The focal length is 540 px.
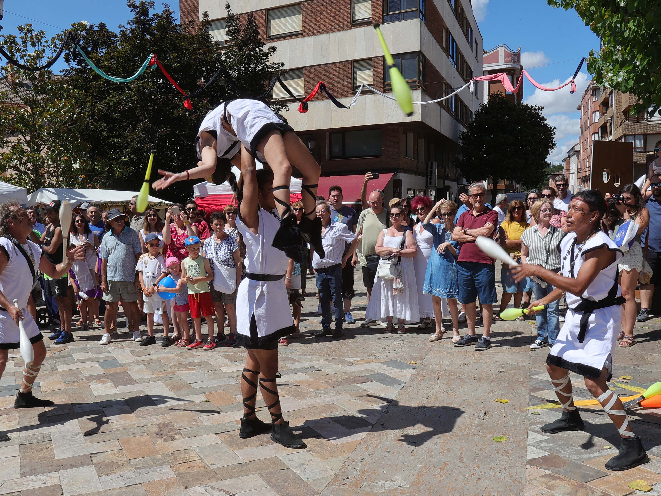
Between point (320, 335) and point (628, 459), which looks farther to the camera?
point (320, 335)

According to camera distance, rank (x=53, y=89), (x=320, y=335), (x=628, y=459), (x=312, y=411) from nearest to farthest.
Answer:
(x=628, y=459) → (x=312, y=411) → (x=320, y=335) → (x=53, y=89)

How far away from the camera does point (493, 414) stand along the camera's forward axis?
179 inches

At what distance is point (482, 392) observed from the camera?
510 cm

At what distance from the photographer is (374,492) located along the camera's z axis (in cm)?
329

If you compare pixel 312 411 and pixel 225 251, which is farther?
pixel 225 251

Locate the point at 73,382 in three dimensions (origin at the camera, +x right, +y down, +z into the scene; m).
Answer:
(-2.77, 1.45, 5.69)

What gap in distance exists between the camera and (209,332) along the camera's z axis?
24.0ft

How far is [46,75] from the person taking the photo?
18263mm

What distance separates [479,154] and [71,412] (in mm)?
32749

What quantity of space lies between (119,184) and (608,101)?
183ft

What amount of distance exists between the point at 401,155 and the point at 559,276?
23368 mm

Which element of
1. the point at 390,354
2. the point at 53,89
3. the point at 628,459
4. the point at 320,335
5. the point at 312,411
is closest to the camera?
the point at 628,459

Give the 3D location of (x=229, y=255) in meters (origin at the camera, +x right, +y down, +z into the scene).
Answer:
(-1.38, 0.10, 7.27)

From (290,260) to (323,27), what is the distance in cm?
2162

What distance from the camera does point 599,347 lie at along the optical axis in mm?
3636

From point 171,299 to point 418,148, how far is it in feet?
79.9

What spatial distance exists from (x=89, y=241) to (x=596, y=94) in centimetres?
7903

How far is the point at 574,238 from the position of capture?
13.0ft

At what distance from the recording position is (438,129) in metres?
29.3

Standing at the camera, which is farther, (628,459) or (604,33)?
(604,33)

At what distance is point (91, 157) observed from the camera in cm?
2227

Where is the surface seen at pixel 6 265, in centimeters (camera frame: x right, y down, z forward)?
(-268, 14, 434)
